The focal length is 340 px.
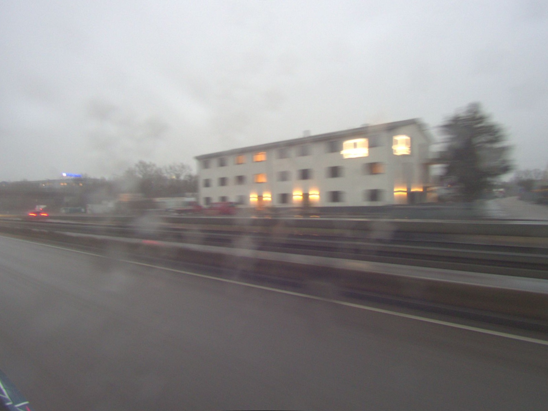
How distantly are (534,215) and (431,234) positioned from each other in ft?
4.47

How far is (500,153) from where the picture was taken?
4071 centimetres

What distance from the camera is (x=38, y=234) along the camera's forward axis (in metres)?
20.9

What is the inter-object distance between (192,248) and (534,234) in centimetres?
765

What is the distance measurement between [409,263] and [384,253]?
1.52 feet

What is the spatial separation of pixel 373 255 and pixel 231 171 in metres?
46.2

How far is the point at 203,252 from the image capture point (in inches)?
408

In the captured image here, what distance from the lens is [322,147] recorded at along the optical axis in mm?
41555

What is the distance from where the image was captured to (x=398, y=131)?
121 ft

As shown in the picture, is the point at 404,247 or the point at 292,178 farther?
the point at 292,178

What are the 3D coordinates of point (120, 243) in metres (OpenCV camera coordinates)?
(-6.34, 1.52, 13.94)

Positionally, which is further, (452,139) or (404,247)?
(452,139)

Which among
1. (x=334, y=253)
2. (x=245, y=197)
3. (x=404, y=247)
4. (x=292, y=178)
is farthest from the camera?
(x=245, y=197)

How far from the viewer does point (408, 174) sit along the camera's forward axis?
39935 millimetres

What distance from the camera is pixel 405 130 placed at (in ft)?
128

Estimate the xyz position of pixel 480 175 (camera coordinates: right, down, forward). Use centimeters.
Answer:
(1963, -281, 3302)

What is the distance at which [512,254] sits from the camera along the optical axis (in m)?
4.89

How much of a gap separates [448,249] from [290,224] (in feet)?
10.3

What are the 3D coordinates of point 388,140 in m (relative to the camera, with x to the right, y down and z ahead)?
(12.14, -6.67, 36.65)

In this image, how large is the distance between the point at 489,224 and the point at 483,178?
32615mm

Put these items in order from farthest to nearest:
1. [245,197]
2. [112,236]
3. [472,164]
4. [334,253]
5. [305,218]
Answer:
[245,197] > [472,164] > [112,236] > [305,218] > [334,253]

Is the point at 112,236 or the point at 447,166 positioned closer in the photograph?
the point at 112,236

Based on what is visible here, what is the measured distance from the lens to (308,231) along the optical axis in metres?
7.32
